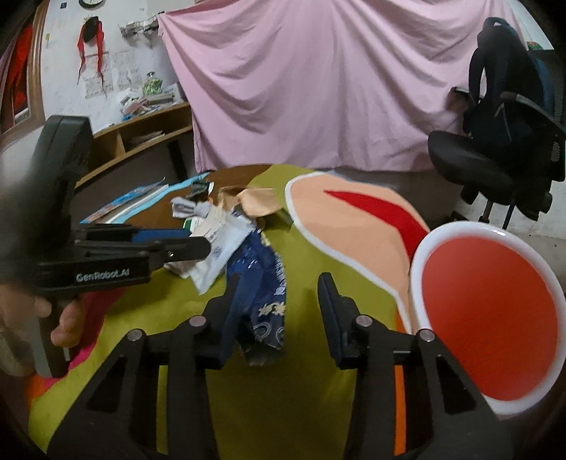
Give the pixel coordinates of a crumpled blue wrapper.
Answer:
(265, 301)

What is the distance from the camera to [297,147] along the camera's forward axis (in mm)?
1016

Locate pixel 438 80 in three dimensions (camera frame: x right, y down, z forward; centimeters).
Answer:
(67.9, -61.8, 57.4)

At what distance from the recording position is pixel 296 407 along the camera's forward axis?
85 millimetres

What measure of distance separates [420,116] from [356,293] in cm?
94.1

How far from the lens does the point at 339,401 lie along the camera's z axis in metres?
0.086

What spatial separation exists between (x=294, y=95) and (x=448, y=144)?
685mm

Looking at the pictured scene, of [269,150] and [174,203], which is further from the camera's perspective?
[269,150]

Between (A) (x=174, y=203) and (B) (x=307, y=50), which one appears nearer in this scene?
(A) (x=174, y=203)

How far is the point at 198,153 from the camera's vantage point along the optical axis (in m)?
1.092

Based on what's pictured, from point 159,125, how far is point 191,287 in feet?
3.771

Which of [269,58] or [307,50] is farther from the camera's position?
[269,58]

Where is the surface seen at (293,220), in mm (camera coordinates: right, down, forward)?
(15, -5, 228)

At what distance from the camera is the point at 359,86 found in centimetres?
75.2

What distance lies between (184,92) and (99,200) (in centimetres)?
75.5

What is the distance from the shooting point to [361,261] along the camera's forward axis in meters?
0.166

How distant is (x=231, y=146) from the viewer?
1075 millimetres

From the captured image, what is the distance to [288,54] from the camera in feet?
2.480

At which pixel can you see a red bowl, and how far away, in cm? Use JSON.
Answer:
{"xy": [460, 226], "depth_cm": 23.3}
